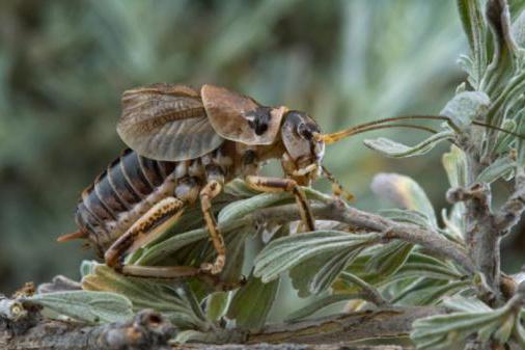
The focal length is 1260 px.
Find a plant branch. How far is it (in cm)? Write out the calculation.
Position in the image: (374, 224)
Edge pixels: (251, 214), (469, 258)
Span in the image = √((469 - 251)² + (258 - 214)²) = 222 px
Actual span ≈ 1.6 cm
Depth = focal length · actual span / span in the image = 1260 · 1.6 / 222 = 9.1 cm
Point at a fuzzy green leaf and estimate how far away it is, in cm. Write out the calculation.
Position in the image: (149, 296)
Edge pixels: (88, 274), (208, 323)
Span in the image = √((208 - 88)² + (323 - 274)²) = 130 px
Actual span ≈ 1.0 cm
Depth = focal length · actual span / span in the image = 1260 · 1.0 / 130 = 9.7 cm
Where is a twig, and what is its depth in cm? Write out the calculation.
Position in the image: (346, 327)
Edge pixels: (246, 342), (441, 311)
Span in the image = √((441 - 246)² + (342 - 311)²) = 197 px
Actual span ≈ 1.5 cm
Depth = focal length · actual span / span in the image = 1260 · 1.5 / 197 = 9.6 cm
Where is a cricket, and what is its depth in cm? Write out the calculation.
Position in the image: (201, 167)
Edge pixels: (58, 239), (522, 136)
Span in the image = √((522 - 58)² + (239 - 136)²) = 475 px
Actual span ≈ 4.2 cm
Depth = focal length · actual span / span in the image = 1260 · 4.2 / 475 = 11.1 cm
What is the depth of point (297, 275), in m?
0.096
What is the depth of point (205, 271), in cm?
9.9
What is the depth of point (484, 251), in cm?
9.0
